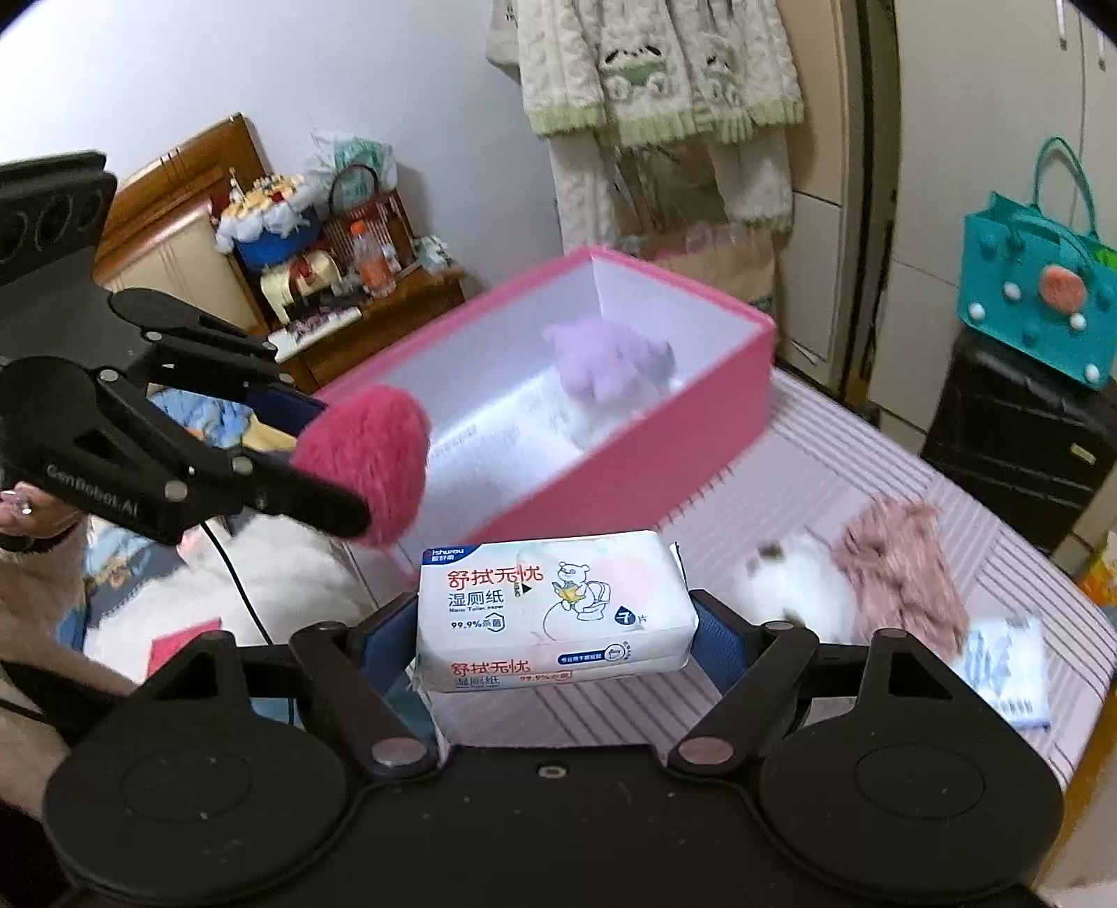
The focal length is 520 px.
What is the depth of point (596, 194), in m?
0.858
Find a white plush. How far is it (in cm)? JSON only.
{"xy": [796, 587], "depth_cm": 23.0}
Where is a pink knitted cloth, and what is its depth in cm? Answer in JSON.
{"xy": [901, 573], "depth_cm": 23.0}
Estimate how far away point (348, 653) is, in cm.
10.2
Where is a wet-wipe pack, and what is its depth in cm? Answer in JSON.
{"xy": [552, 608], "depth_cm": 13.8}
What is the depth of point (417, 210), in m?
1.240
